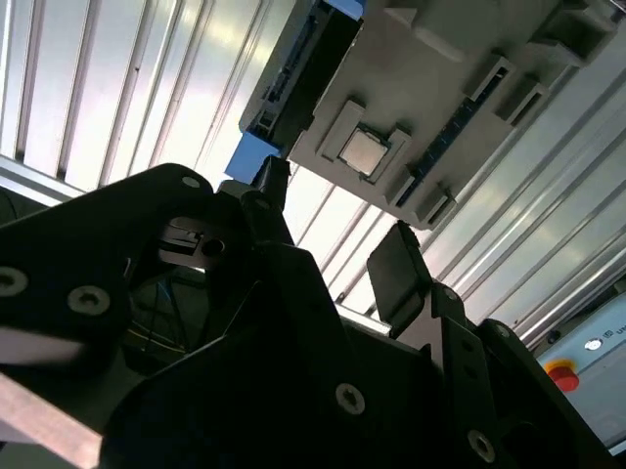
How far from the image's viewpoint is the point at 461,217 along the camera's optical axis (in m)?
0.387

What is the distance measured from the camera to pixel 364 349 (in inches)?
3.45

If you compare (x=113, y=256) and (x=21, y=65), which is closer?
(x=113, y=256)

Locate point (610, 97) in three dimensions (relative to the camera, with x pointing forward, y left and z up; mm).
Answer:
(322, -251, 114)

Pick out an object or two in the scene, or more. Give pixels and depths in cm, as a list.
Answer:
- disk [292,69]: 17.7 cm

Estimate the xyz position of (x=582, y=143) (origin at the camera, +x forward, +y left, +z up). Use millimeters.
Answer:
(343, -242, 80)

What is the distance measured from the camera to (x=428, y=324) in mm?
104

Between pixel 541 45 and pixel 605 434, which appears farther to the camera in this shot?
pixel 605 434

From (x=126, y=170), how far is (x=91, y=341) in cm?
36.2

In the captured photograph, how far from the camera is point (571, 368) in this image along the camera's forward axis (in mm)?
432

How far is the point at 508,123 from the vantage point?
0.330 meters

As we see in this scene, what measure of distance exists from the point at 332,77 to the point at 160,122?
229 mm

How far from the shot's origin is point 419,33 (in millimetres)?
297

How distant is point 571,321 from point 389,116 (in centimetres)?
31.9

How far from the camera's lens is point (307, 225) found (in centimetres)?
40.1

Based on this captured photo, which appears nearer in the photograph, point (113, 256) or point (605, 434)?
point (113, 256)

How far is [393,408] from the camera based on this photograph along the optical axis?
0.248ft

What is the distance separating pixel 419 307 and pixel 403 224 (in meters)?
0.041
